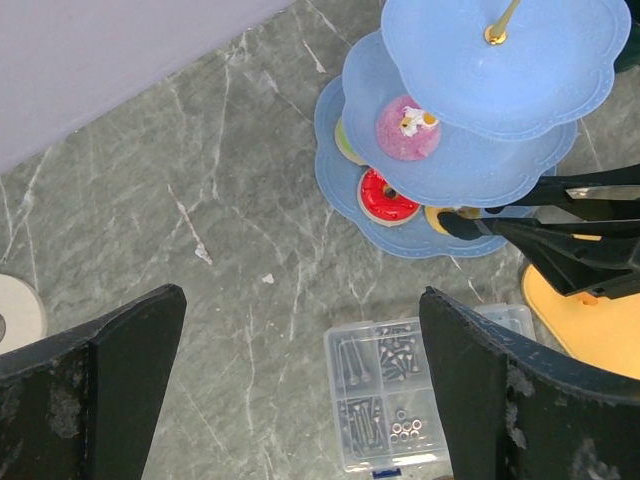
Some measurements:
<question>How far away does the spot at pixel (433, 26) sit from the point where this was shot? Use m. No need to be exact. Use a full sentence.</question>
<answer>The range from the camera to the spot at pixel (433, 26) is 0.29 meters.</answer>
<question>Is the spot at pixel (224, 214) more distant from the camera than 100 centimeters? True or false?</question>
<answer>False</answer>
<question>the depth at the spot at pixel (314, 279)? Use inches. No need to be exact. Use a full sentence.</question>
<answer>The camera sees the spot at pixel (314, 279) at a depth of 18 inches.</answer>
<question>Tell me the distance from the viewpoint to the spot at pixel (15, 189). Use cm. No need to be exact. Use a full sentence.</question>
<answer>From where the picture was taken, the spot at pixel (15, 189) is about 49 centimeters away.</answer>
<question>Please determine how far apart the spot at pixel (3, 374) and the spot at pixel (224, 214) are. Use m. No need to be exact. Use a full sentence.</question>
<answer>Taking depth into account, the spot at pixel (3, 374) and the spot at pixel (224, 214) are 0.42 meters apart.</answer>
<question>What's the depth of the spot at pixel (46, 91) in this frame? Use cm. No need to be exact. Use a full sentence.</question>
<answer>The distance between the lens and the spot at pixel (46, 91) is 44 centimeters.</answer>
